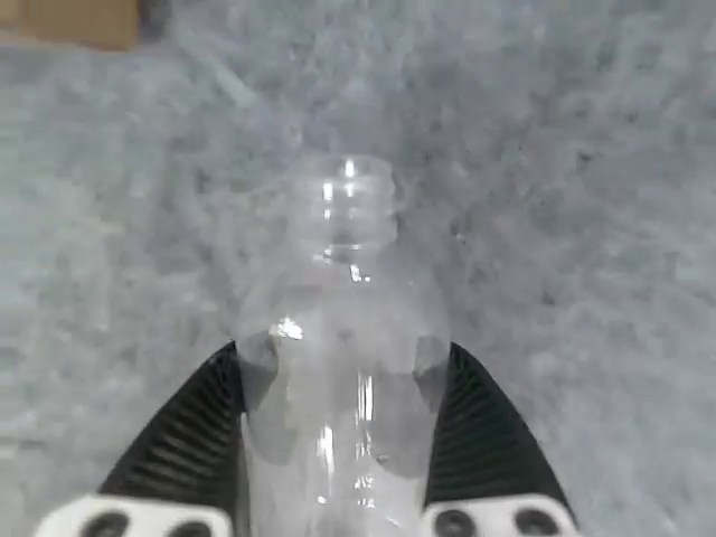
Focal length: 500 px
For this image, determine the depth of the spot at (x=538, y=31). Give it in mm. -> 123 millimeters
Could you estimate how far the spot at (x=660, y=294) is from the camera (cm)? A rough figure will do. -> 14 centimeters
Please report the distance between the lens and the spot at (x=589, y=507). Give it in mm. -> 167 millimeters
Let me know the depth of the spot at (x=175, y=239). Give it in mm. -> 135 millimeters
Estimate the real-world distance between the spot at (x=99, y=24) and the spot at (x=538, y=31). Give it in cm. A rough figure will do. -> 10 centimeters
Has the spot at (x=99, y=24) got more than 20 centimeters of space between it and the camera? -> No
